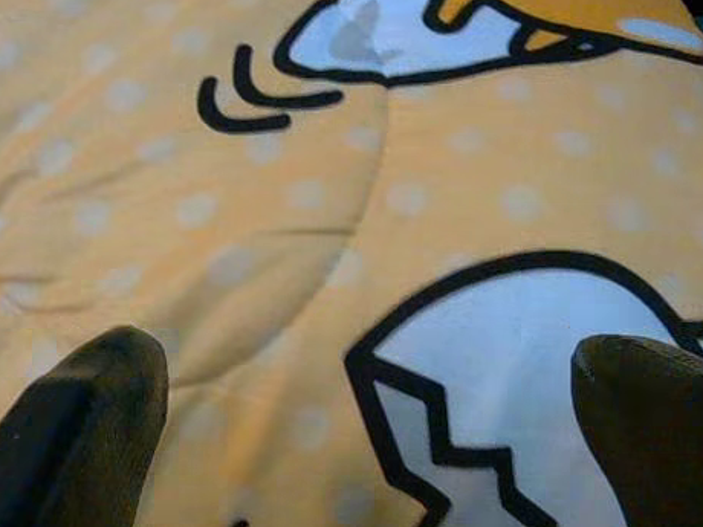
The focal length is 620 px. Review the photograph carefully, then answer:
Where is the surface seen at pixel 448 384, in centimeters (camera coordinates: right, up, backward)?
(2.3, -2.9, -15.0)

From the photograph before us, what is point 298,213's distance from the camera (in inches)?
6.27

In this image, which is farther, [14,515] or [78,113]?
[78,113]

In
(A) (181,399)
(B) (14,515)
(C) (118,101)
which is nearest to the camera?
(B) (14,515)

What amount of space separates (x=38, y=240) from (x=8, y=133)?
0.116ft

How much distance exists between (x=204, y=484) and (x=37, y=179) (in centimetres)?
8.9

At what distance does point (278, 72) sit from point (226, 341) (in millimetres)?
81

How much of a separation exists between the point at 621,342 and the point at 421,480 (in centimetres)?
7.2

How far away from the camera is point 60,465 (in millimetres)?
63

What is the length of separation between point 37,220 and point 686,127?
0.18 meters

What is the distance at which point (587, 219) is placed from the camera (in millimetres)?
164

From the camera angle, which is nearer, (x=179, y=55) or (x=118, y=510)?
(x=118, y=510)

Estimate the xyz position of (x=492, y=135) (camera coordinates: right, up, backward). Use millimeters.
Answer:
(38, 34, -172)

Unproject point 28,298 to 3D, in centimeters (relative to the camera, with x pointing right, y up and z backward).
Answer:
(-7.8, -0.8, -14.7)

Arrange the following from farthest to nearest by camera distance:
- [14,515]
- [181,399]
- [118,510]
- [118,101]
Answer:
[118,101]
[181,399]
[118,510]
[14,515]

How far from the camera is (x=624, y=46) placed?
199 millimetres

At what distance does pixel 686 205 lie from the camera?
0.570 ft

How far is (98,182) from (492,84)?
0.363 feet

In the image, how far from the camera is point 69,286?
0.15 metres

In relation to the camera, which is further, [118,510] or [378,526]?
[378,526]

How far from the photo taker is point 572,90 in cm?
18.4

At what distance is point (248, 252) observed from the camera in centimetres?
15.5

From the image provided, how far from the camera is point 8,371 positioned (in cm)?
14.2
